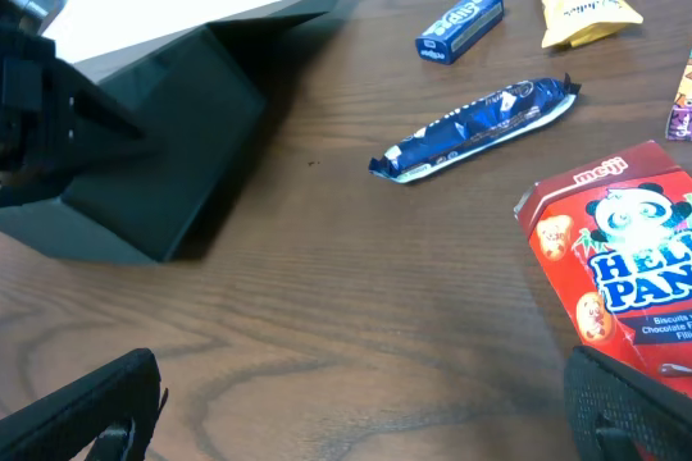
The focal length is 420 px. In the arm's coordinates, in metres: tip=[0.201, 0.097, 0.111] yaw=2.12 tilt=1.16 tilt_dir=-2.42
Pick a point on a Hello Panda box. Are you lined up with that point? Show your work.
Hello Panda box: pixel (656, 268)
Spot straight below the gripper: below the picture
Gap right in the picture ≈ 0.097 m
Gap up in the picture ≈ 0.060 m
Picture right, in the arm's axes = (cos(yaw), sin(yaw)) = (cos(2.12), sin(2.12)) = (-0.522, 0.853)
Picture up, in the arm's axes = (-sin(yaw), cos(yaw)) = (-0.853, -0.522)
Move = gap right · picture right + gap up · picture up = 0.097 · (-0.522, 0.853) + 0.060 · (-0.853, -0.522) = (-0.102, 0.051) m
Goal = tip + move = (0.201, 0.097) + (-0.102, 0.051) = (0.099, 0.148) m
Distance to move = √((-0.102)² + 0.051²) = 0.114 m
Lined up (within 0.02 m)? 0.114 ≥ 0.02, so no
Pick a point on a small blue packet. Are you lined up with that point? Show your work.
Small blue packet: pixel (522, 108)
Spot straight below the gripper: below the picture
Gap right in the picture ≈ 0.078 m
Gap up in the picture ≈ 0.204 m
Picture right, in the arm's axes = (cos(yaw), sin(yaw)) = (cos(2.12), sin(2.12)) = (-0.522, 0.853)
Picture up, in the arm's axes = (-sin(yaw), cos(yaw)) = (-0.853, -0.522)
Move = gap right · picture right + gap up · picture up = 0.078 · (-0.522, 0.853) + 0.204 · (-0.853, -0.522) = (-0.215, -0.040) m
Goal = tip + move = (0.201, 0.097) + (-0.215, -0.040) = (-0.014, 0.057) m
Distance to move = √((-0.215)² + (-0.040)²) = 0.219 m
Lined up (within 0.02 m)? 0.219 ≥ 0.02, so no
